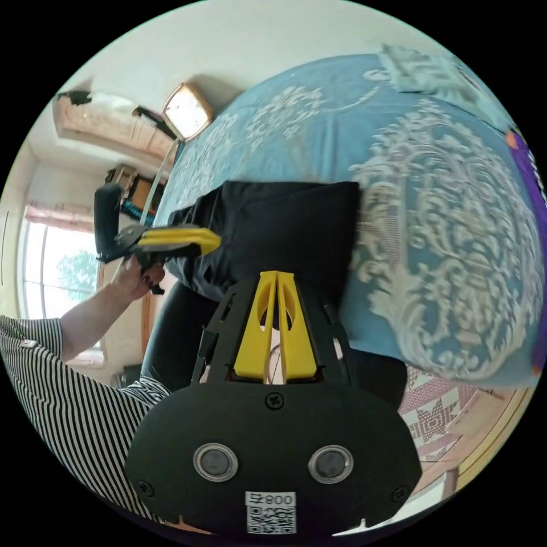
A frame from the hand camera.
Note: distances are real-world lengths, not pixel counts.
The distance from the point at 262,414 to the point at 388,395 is 10.0 inches.
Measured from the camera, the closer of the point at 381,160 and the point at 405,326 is the point at 405,326.
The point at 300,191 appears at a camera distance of 10.6 inches.
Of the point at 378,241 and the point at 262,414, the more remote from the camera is the point at 378,241.
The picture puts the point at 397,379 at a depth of 6.7 inches.
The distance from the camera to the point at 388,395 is 6.6 inches.
